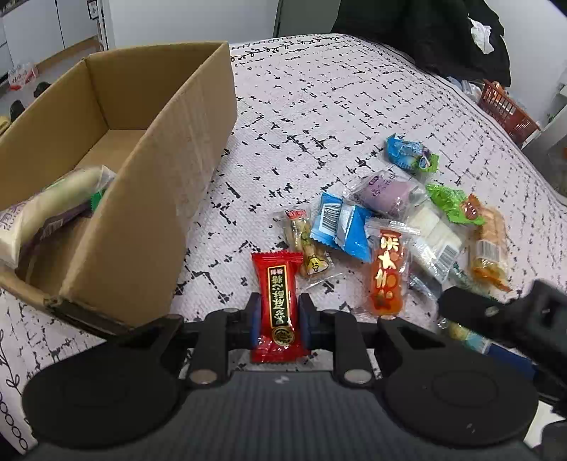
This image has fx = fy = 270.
Prompt: Which of the purple roll at (386, 193) and the orange packet at (388, 270) is the camera farther from?
Response: The purple roll

Prompt: Depth reading at the cardboard box at (170, 199)? Measure in centimeters.
Response: Roughly 12.1 cm

Prompt: Depth reading at the green packet at (454, 204)? Measure in centimeters.
Response: Roughly 19.5 cm

Prompt: Which of the white cake at (434, 231) and the bed at (319, 106) is at the front, depth-wise?
Response: The white cake

Prompt: Measure the purple roll at (386, 193) to the red packet at (279, 307), straight line. Measure in centimeters.
Response: Roughly 12.2 cm

Prompt: In the actual world, the bed at (319, 106) is how far from the blue packet at (340, 227)? Measure in centimeters.
Response: Roughly 17.9 cm

Prompt: Give me the depth of the blue-green packet at (411, 153). Measure in centimeters.
Response: Roughly 23.2 cm

Prompt: Distance of the blue packet at (340, 227) from camera < 7.6 cm? Answer yes or no.
Response: No

